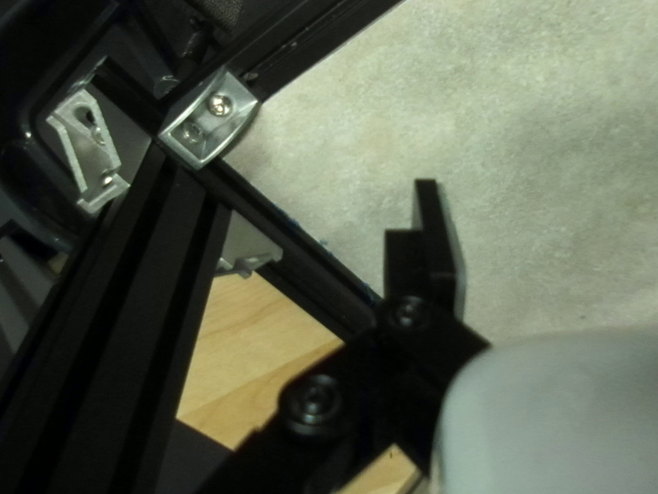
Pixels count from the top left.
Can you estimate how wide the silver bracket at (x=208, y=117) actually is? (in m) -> Edge to edge, the silver bracket at (x=208, y=117) spans 0.020 m.
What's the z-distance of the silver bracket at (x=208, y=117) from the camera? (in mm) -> The silver bracket at (x=208, y=117) has a depth from the camera of 226 mm.
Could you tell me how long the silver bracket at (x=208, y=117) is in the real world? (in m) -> The overall length of the silver bracket at (x=208, y=117) works out to 0.035 m.
